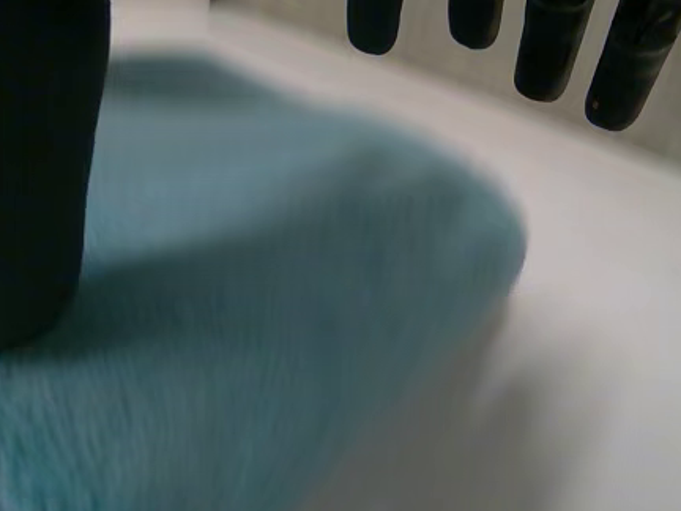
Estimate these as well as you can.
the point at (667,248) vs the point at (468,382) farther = the point at (667,248)
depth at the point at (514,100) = 63.8cm
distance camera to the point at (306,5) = 77.6cm
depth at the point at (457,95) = 65.4cm
